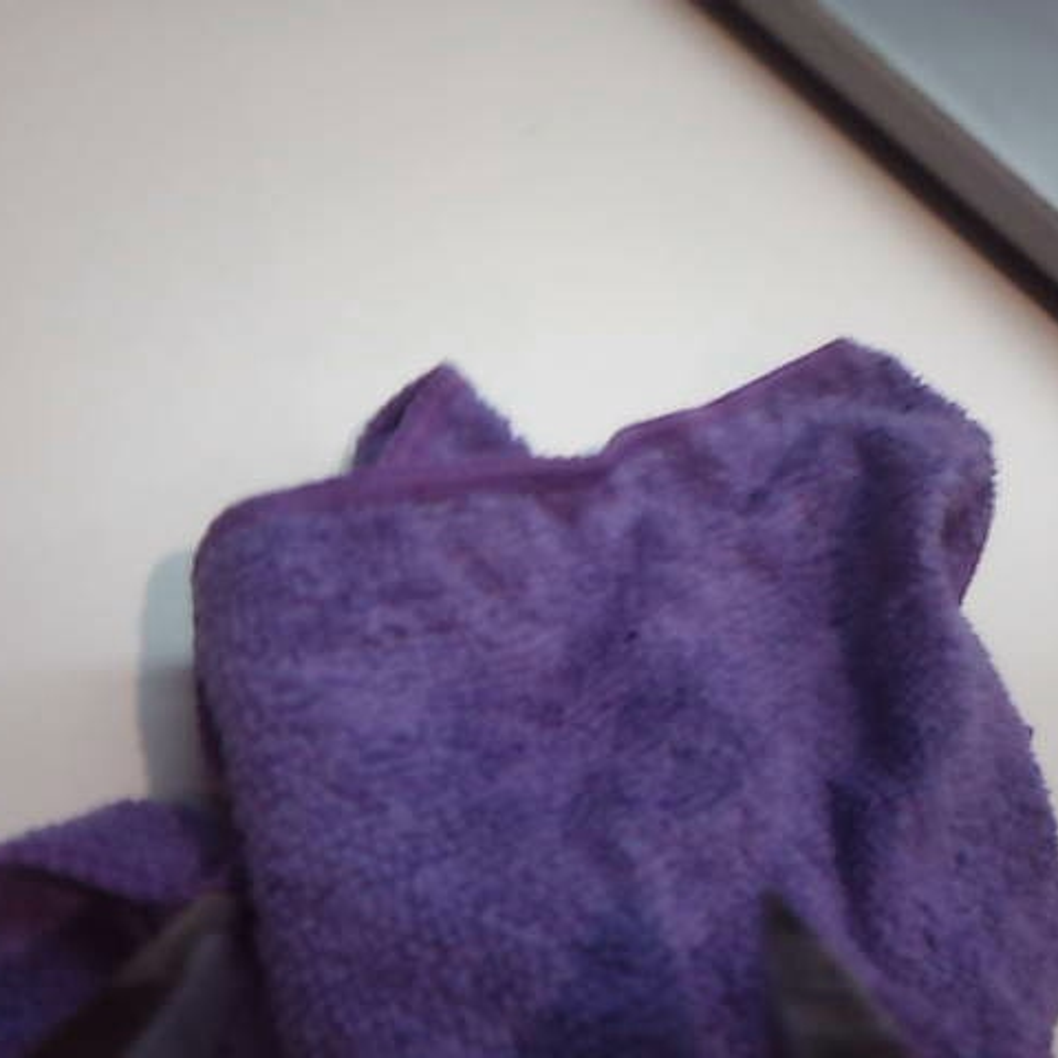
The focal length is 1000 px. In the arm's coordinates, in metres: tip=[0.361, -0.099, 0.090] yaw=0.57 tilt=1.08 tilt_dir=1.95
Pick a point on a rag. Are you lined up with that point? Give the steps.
Rag: at (638, 752)
Spot straight below the gripper: (443, 960)
Gap right in the picture ≈ 0.029 m
Gap up in the picture ≈ 0.030 m
Picture right, in the arm's axes = (cos(yaw), sin(yaw)) = (cos(0.57), sin(0.57)) = (0.842, 0.540)
Picture up, in the arm's axes = (-sin(yaw), cos(yaw)) = (-0.540, 0.842)
Move = gap right * picture right + gap up * picture up = 0.029 * (0.842, 0.540) + 0.030 * (-0.540, 0.842) = (0.008, 0.041) m
Goal = tip + move = (0.361, -0.099) + (0.008, 0.041) = (0.369, -0.058) m
Distance to move = sqrt(0.008^2 + 0.041^2) = 0.042 m
Lined up (within 0.02 m)? 0.042 >= 0.02, so no
